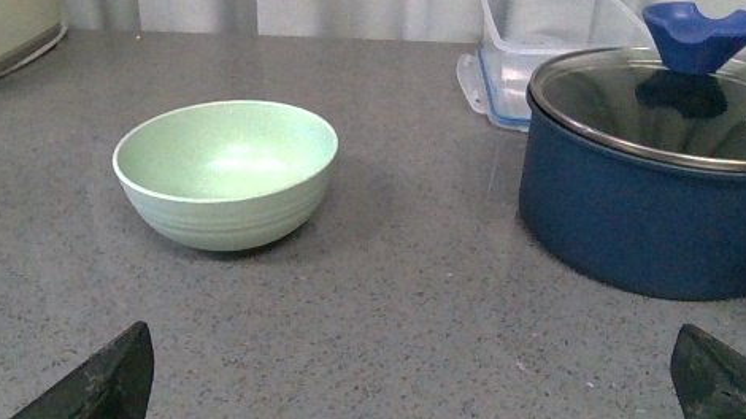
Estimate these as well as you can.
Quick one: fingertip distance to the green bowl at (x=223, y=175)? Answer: approx. 0.349 metres
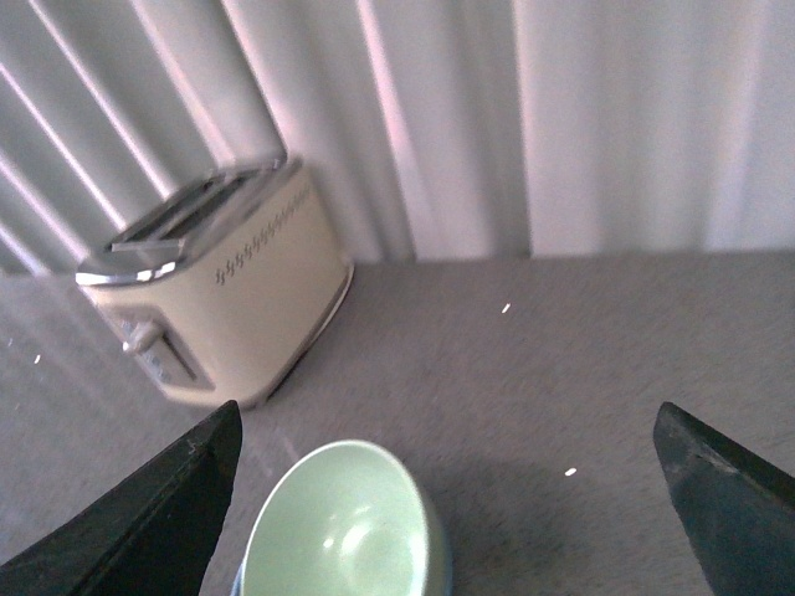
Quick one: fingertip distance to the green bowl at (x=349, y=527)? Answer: approx. 0.277 metres
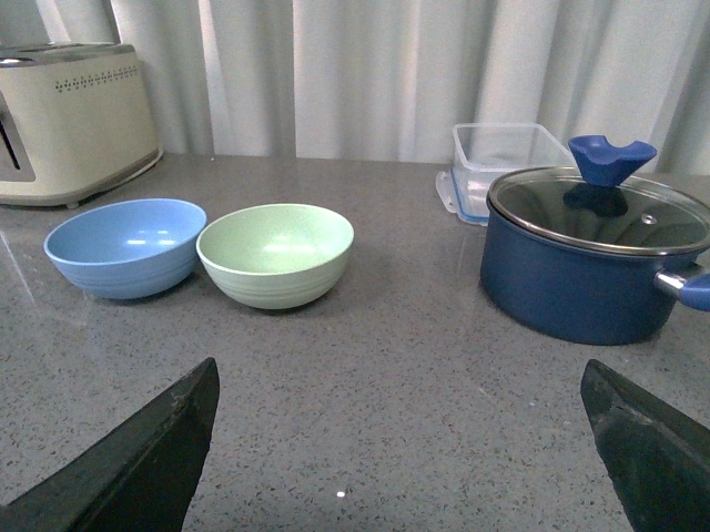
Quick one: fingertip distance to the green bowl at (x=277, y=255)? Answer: approx. 0.346 metres
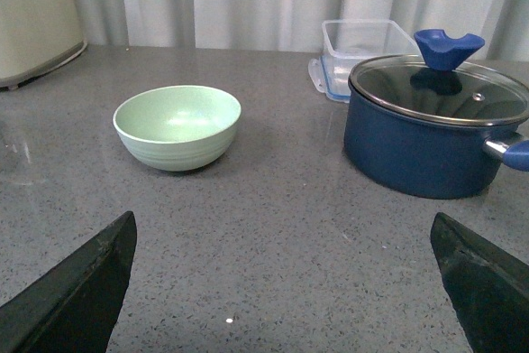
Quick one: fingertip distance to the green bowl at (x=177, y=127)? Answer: approx. 0.349 metres
